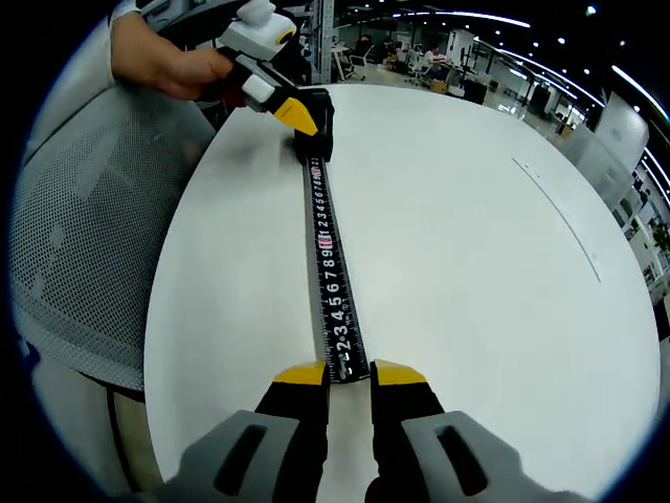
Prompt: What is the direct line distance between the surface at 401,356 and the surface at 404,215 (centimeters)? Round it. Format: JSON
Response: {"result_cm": 13}

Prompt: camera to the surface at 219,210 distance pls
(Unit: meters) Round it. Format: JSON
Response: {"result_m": 0.21}

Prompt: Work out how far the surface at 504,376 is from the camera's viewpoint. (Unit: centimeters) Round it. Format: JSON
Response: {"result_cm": 12}

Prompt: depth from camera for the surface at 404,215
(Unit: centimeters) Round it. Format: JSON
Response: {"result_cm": 21}

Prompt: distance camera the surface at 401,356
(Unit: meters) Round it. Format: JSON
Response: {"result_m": 0.14}

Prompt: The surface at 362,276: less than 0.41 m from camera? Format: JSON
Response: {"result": true}

